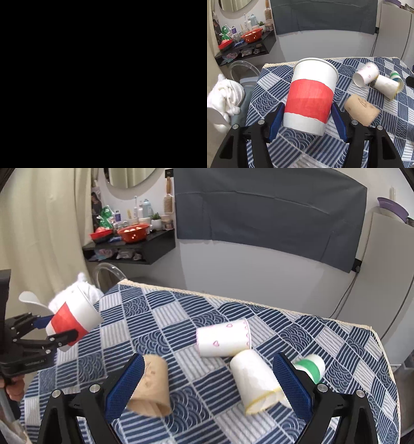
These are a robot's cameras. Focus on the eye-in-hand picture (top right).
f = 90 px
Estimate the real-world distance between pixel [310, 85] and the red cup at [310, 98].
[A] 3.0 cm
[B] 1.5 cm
B
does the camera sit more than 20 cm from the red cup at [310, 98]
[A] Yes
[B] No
B
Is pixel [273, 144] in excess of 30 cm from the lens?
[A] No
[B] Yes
A
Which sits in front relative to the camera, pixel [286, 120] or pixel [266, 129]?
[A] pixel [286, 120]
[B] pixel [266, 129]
B
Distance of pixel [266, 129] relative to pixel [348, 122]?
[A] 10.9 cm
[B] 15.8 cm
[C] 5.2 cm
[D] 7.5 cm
D
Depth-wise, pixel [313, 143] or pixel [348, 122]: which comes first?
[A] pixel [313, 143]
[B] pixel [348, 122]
B
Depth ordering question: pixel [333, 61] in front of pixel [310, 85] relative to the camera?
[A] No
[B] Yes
A
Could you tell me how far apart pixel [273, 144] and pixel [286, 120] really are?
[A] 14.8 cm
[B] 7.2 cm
A
